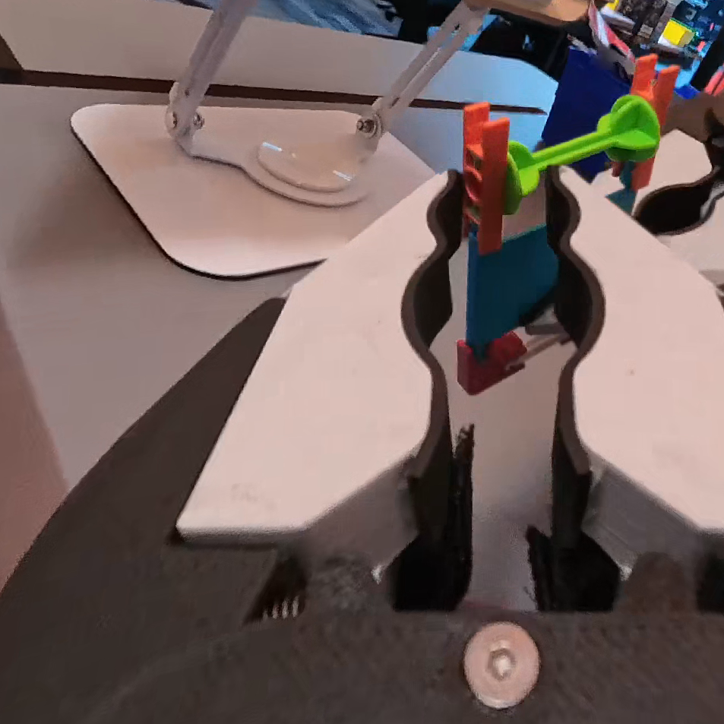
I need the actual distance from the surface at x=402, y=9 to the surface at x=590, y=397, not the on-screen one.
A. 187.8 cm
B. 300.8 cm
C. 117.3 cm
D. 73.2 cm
B

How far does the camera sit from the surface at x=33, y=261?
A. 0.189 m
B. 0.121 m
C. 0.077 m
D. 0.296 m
D

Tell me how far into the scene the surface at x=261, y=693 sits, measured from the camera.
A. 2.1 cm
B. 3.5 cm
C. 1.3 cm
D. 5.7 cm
D

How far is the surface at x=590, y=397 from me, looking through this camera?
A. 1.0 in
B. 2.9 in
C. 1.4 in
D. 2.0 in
B

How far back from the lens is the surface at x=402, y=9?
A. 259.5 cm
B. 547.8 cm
A

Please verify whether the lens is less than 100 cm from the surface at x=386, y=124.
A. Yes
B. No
A

